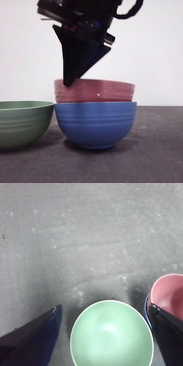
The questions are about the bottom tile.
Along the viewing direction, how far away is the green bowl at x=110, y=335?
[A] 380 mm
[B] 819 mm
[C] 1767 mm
[A] 380 mm
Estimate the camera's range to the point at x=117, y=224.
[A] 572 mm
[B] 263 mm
[A] 572 mm
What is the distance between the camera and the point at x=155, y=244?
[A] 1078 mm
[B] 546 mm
[B] 546 mm
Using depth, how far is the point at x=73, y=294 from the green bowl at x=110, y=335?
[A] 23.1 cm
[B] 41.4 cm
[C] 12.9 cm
[C] 12.9 cm
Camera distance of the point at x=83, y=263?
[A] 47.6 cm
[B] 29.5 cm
[A] 47.6 cm
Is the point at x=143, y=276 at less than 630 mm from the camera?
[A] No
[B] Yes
[B] Yes
